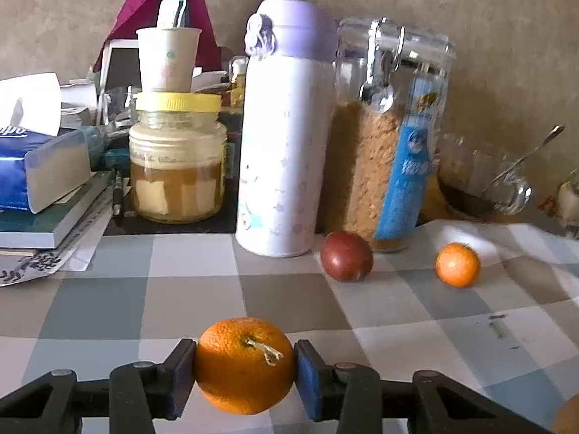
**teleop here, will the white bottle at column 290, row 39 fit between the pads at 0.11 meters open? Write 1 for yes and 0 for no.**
1

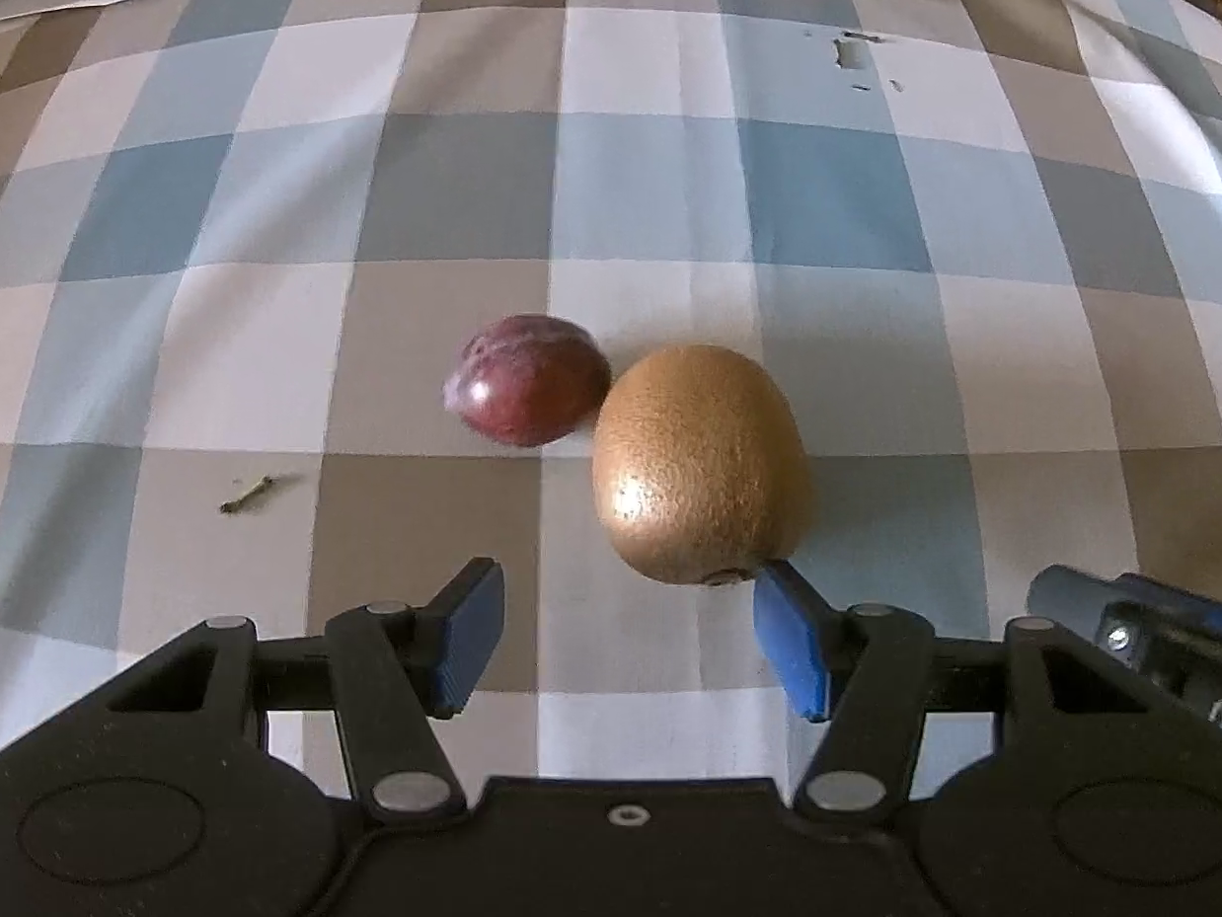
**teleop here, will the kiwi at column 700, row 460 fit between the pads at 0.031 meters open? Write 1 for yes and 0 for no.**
0

